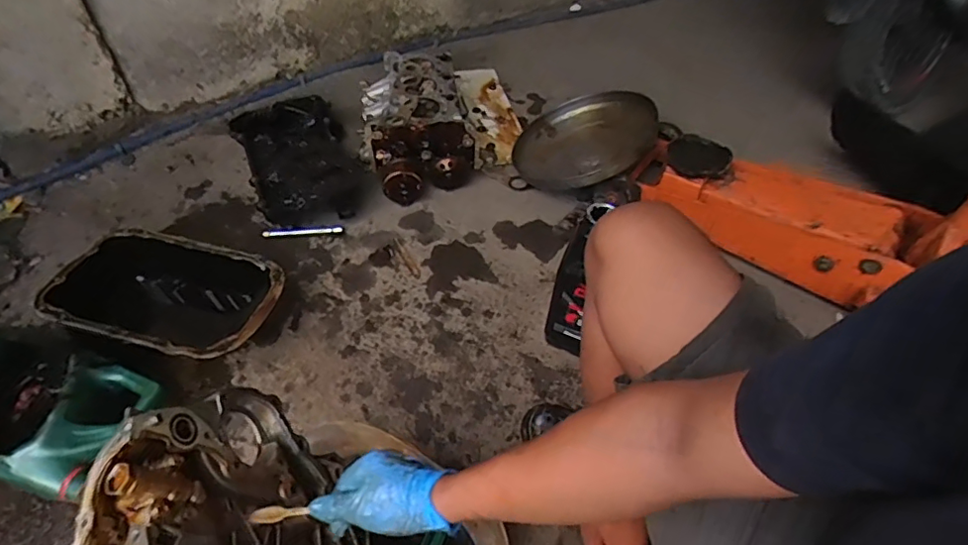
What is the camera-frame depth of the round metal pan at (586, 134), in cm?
123.4
